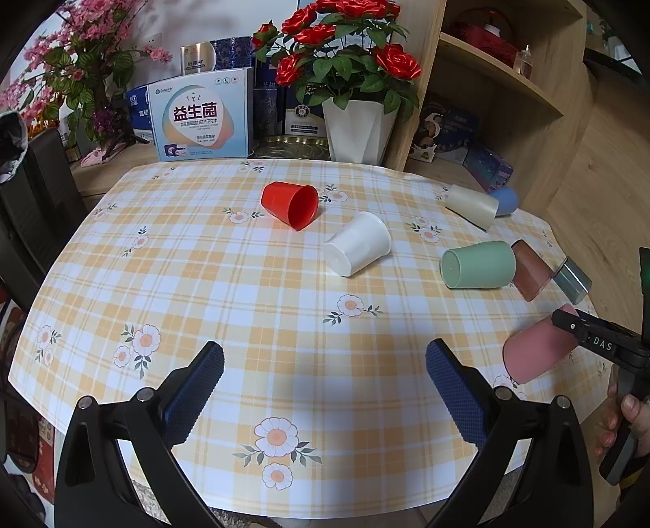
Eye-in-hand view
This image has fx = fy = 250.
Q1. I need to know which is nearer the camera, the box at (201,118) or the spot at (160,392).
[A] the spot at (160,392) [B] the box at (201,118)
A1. A

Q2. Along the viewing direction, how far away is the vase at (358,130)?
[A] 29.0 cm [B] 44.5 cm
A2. B

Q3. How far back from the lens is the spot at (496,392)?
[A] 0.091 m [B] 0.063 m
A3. B

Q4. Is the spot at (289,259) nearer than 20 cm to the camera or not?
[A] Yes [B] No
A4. B

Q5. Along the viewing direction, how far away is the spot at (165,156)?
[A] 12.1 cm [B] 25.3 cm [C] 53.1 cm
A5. C

